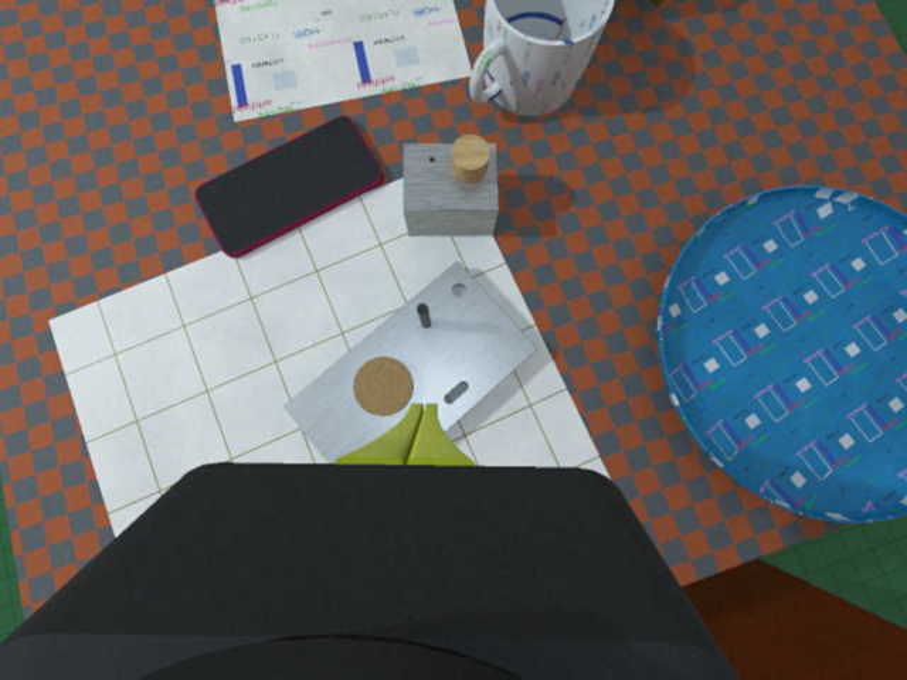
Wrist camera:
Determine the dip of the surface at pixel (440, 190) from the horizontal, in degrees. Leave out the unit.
0
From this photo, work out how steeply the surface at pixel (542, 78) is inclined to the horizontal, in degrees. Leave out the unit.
87
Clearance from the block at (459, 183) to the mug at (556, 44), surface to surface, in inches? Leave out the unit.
2
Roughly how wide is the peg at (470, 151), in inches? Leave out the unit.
1
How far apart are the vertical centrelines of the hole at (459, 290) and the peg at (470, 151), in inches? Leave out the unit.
3
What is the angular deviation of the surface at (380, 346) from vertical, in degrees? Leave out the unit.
90
